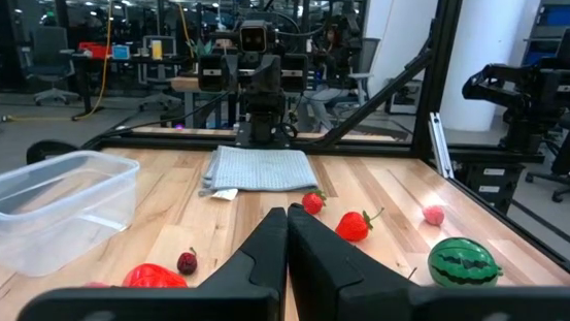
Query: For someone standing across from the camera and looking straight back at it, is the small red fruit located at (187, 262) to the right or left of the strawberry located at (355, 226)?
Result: right
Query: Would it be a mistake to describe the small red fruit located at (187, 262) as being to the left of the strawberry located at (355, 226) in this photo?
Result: no
